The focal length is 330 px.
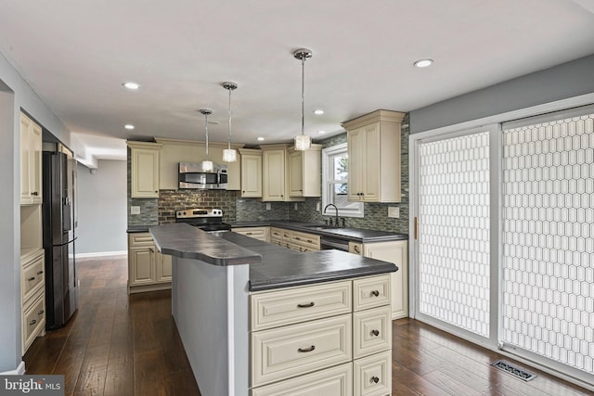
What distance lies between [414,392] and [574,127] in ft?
7.38

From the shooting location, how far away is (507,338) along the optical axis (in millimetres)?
2912

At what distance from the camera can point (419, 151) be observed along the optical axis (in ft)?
12.5

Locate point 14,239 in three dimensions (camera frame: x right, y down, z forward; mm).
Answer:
(-2120, 313, 2502)

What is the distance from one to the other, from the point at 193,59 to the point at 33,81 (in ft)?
4.98

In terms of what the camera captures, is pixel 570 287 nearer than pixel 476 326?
Yes

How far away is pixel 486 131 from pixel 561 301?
4.97 ft

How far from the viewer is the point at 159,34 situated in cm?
201

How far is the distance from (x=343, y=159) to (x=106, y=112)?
3256 millimetres

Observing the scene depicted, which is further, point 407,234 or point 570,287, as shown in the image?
point 407,234

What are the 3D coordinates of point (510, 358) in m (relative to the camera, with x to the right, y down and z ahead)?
(1.80, 1.36, 2.82)

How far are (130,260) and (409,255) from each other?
389cm

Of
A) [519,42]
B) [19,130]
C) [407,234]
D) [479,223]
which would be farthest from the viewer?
[407,234]

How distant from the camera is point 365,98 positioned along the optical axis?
3.34 meters

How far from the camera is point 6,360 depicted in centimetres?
246

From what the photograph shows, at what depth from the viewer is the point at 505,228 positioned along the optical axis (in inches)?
115

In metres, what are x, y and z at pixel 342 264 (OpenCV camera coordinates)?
(0.28, 0.41, 2.06)

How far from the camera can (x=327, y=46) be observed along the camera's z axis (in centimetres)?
218

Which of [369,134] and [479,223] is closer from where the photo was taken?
[479,223]

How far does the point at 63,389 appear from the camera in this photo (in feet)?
7.82

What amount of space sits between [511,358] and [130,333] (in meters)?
3.57

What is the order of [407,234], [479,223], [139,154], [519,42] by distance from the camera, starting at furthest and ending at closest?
[139,154] > [407,234] > [479,223] > [519,42]

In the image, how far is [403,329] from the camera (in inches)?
138
